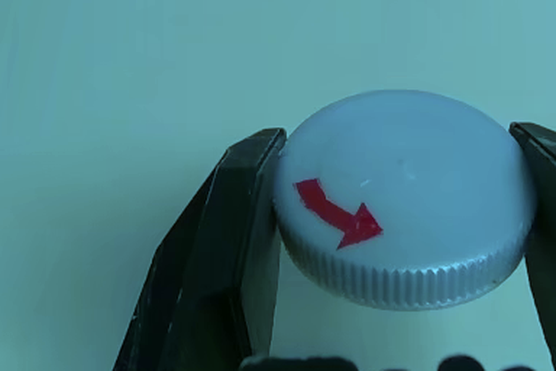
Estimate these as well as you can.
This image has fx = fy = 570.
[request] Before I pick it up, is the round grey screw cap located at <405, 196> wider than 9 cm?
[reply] no
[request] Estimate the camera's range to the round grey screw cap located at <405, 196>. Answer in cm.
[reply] about 10.1 cm
